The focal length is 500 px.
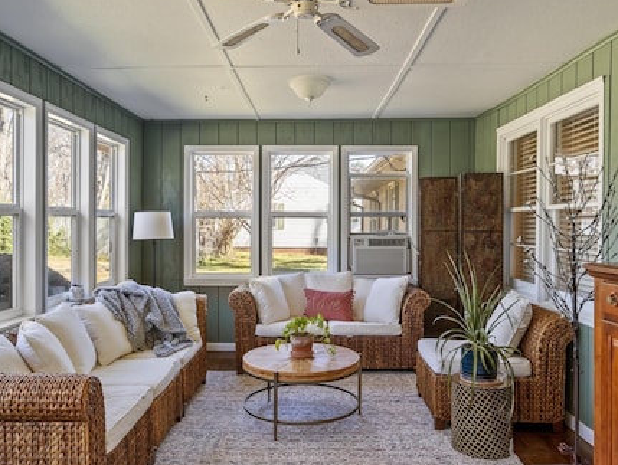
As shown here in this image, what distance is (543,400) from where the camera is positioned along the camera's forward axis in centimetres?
326

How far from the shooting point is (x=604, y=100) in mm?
3067

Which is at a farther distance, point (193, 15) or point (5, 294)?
point (5, 294)

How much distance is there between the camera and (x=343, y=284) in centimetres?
498

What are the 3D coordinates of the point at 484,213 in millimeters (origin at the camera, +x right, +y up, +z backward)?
(1579, 166, -4538)

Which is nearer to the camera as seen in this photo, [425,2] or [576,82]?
[425,2]

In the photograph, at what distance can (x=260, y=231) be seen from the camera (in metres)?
5.42

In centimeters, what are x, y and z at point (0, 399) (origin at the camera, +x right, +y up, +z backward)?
(-116, -63, -185)

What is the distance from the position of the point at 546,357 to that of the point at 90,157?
3756 millimetres

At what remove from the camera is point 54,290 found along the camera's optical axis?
3753 mm

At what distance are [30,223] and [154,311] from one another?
104 cm

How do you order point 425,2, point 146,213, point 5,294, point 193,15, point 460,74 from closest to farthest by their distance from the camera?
point 425,2 < point 193,15 < point 5,294 < point 460,74 < point 146,213

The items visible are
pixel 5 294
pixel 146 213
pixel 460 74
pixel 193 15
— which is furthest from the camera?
pixel 146 213

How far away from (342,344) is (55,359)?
8.13 ft

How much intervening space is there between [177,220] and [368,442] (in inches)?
129

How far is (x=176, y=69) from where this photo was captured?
11.8 feet

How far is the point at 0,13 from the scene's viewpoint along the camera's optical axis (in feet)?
8.58

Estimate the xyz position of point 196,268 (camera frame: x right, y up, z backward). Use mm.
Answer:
(-1233, -396, -5439)

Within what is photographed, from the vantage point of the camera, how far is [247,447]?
2975mm

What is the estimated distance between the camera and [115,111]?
184 inches

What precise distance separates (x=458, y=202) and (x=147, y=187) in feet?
10.7

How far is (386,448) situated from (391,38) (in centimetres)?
244

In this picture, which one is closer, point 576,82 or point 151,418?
point 151,418
